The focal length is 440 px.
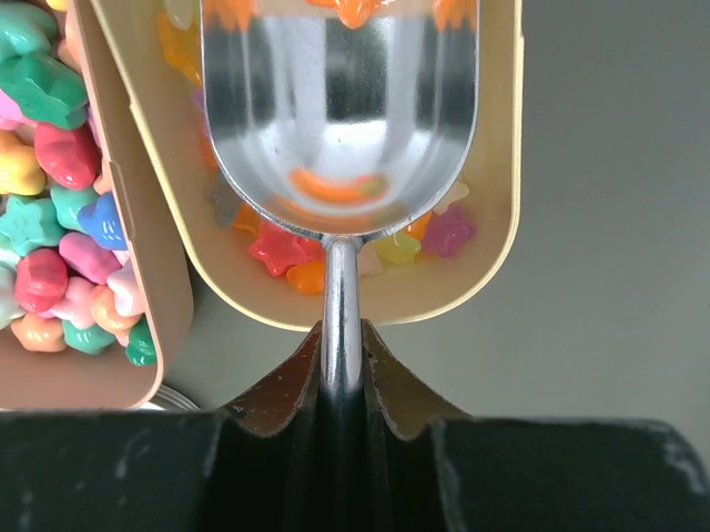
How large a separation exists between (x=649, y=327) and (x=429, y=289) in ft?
0.418

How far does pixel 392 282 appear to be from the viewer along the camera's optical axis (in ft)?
0.493

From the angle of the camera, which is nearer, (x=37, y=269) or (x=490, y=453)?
(x=490, y=453)

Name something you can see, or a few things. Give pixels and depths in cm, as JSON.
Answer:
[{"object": "metal scoop", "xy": [338, 111], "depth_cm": 10.9}, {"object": "candies", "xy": [274, 248], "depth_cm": 15.3}]

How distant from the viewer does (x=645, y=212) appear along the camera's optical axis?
171 mm

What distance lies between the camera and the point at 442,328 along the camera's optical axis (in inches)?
7.93

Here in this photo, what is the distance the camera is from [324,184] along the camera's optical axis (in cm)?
11.3

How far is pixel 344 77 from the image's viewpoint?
0.350 ft

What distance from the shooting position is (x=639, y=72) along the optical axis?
14.7 cm

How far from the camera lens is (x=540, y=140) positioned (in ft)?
0.520

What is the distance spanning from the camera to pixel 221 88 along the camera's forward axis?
107 millimetres

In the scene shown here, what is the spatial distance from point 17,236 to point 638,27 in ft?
0.751

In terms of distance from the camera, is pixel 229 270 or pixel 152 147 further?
pixel 229 270

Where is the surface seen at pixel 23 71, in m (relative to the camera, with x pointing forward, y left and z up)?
(0.125, 0.096, 0.058)

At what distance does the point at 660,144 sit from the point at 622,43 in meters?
0.041

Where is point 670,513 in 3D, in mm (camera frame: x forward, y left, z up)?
(31, -23, -18)

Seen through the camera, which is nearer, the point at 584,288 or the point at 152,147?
the point at 152,147

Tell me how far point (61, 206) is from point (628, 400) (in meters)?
0.273
